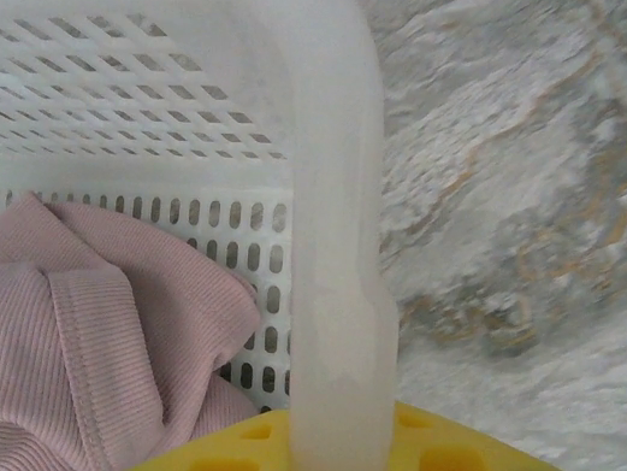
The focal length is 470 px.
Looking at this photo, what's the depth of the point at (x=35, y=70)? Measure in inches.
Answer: About 4.8 inches.
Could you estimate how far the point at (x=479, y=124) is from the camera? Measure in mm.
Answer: About 178 millimetres.
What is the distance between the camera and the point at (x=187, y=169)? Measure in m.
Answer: About 0.187 metres.
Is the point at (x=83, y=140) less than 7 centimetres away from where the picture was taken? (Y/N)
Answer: N.
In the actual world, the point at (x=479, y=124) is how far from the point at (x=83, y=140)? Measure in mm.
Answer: About 148 millimetres.
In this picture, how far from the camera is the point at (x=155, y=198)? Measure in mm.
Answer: About 189 millimetres.
